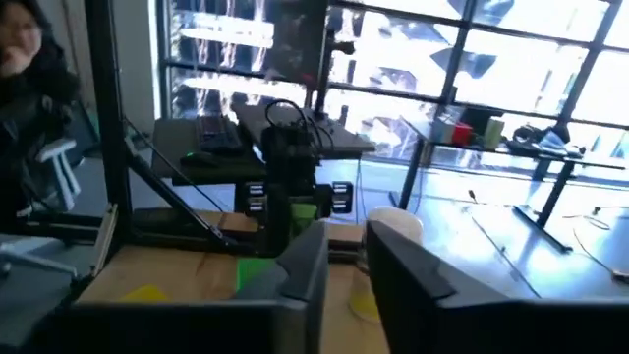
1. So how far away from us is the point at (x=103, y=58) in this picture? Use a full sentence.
The point at (x=103, y=58) is at a depth of 0.57 m.
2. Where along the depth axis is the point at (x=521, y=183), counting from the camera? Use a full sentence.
The camera sees the point at (x=521, y=183) at a depth of 3.74 m.
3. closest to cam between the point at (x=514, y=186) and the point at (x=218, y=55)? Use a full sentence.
Of the point at (x=514, y=186) and the point at (x=218, y=55), nearest the camera position is the point at (x=218, y=55).
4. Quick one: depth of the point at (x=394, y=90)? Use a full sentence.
Along the camera's viewing axis, the point at (x=394, y=90) is 3.45 m out.
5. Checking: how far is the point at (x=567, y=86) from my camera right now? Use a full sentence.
The point at (x=567, y=86) is at a depth of 3.46 m.
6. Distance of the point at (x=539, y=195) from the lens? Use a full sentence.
In camera coordinates, the point at (x=539, y=195) has a depth of 3.53 m.
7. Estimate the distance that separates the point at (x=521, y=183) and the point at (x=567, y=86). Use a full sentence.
The distance of the point at (x=521, y=183) from the point at (x=567, y=86) is about 1.16 m.
